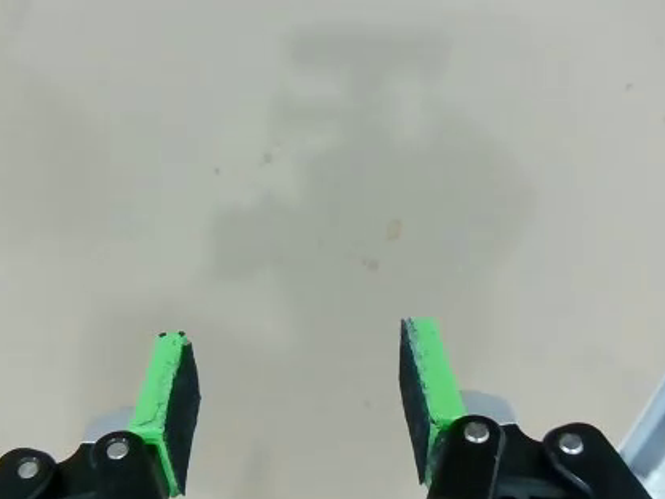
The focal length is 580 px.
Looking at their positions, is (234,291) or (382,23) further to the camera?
(234,291)

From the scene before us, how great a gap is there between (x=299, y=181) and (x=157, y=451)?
21.4 cm

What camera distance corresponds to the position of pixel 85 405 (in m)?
0.338

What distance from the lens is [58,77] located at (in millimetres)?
286

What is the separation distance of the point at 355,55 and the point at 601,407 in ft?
0.907

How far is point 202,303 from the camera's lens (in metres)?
0.323

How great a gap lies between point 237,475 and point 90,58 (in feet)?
0.888

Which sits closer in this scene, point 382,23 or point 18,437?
point 382,23

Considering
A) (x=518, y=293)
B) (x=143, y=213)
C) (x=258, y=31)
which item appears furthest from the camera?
(x=518, y=293)

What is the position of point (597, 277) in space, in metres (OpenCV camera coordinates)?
(0.162, 0.018, 0.331)

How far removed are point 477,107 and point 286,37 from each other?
10.8 centimetres

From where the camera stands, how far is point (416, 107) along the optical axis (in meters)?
0.300

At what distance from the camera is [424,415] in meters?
0.119

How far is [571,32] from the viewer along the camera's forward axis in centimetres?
29.2

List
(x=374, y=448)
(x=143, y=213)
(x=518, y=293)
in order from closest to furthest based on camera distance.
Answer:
(x=143, y=213) → (x=518, y=293) → (x=374, y=448)

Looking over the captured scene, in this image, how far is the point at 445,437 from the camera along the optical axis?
0.106m

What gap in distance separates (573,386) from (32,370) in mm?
347

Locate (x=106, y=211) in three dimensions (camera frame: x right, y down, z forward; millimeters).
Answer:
(-126, -20, 307)

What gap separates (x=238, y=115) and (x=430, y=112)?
10.2cm

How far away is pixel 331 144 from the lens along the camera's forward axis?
30.3 cm

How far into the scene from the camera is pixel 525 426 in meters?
0.356

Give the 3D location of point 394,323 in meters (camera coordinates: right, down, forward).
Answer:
(0.036, 0.043, 0.331)

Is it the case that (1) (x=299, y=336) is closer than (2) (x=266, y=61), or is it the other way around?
(2) (x=266, y=61)
